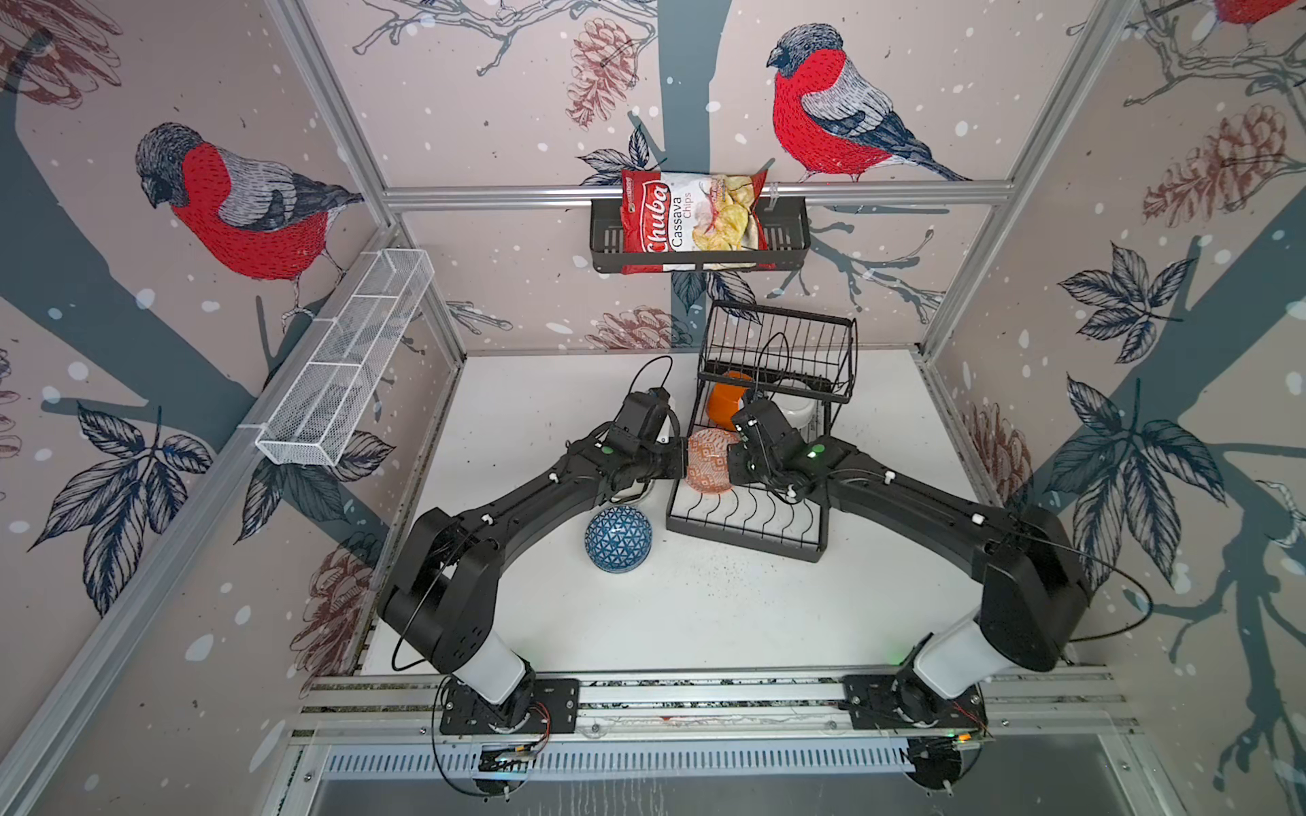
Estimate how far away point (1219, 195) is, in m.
0.59
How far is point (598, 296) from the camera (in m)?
1.15
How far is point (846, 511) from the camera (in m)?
0.58
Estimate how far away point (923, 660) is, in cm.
63.1
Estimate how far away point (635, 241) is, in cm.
89.9
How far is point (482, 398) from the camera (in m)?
1.16
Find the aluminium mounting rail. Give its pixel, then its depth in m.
(652, 703), 0.760 m
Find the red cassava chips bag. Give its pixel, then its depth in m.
(662, 212), 0.879 m
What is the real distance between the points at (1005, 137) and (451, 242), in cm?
108.6
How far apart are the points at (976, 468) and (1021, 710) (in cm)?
47.2
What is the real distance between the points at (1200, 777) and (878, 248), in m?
0.95
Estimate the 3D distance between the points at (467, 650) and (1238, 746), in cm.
91.7
